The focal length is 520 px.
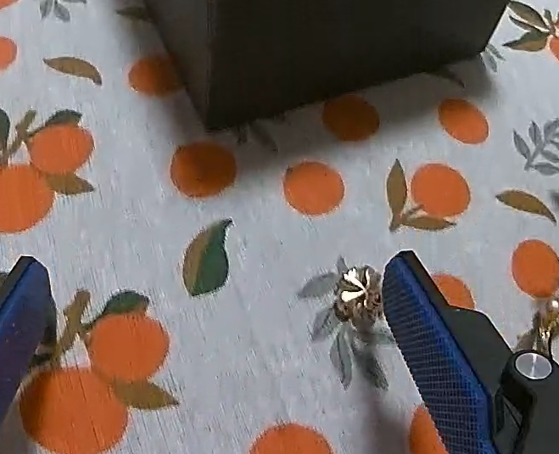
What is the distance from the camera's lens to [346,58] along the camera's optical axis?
0.162 m

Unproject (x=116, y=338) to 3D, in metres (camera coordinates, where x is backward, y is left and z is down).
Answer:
(-0.131, 0.042, 0.030)

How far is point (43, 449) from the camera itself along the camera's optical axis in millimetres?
114

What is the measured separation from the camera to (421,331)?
102 mm

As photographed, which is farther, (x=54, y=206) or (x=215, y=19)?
(x=54, y=206)

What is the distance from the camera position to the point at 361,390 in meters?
0.134

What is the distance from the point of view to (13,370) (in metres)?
0.093

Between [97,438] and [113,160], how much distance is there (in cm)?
8.4

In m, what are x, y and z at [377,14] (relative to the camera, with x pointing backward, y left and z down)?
(-0.149, -0.031, -0.064)

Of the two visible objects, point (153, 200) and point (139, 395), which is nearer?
point (139, 395)

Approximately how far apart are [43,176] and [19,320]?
6.4 cm

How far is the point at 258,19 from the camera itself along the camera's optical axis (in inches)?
5.08

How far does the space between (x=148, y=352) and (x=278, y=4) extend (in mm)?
97

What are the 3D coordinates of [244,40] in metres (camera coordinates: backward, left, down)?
(-0.134, 0.009, -0.050)

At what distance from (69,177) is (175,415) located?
3.06 inches

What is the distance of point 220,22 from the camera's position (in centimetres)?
12.4

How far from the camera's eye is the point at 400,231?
159 millimetres

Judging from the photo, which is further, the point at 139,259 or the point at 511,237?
the point at 511,237

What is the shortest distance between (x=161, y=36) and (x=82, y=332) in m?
0.111

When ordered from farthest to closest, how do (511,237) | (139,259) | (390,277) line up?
(511,237) → (139,259) → (390,277)

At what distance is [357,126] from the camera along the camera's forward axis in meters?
0.176

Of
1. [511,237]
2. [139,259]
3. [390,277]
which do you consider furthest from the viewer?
[511,237]
